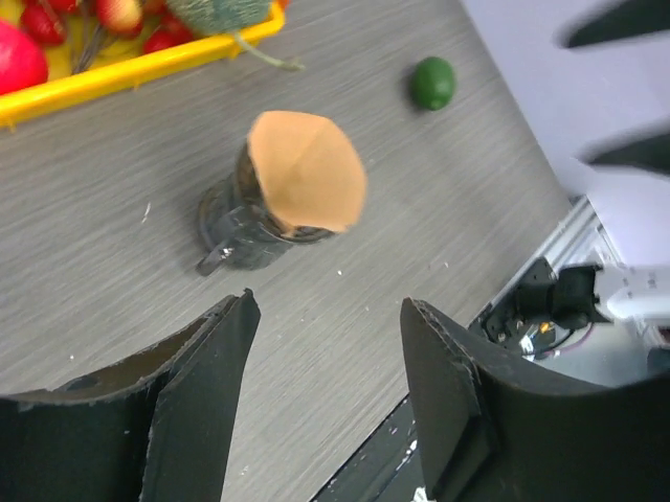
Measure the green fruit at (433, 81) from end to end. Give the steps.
Real size ≈ 7.4 cm
Edges: (427, 108), (439, 58)
Size in pixels = √((439 - 427)² + (108 - 58)²) = 51 px
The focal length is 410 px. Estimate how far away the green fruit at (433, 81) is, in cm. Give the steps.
Distance from the camera = focal length × real size / size in pixels = 410 × 7.4 / 51 = 59.5 cm
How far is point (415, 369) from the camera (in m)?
0.12
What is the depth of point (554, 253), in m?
0.76
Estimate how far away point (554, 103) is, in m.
0.75
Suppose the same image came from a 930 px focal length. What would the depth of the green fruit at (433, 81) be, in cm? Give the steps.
Distance from the camera = focal length × real size / size in pixels = 930 × 7.4 / 51 = 134.9 cm
